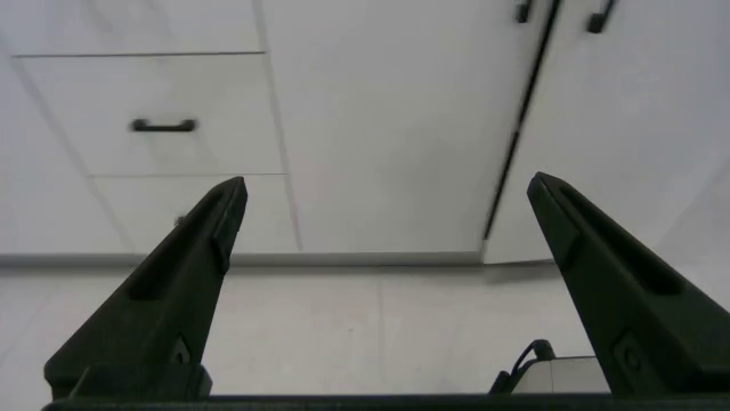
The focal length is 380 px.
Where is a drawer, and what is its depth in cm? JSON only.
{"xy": [103, 91], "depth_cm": 58.1}
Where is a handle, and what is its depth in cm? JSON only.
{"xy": [140, 126], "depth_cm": 60.2}
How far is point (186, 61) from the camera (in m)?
0.54
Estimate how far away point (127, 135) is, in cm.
63.0
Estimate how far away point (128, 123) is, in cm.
61.6
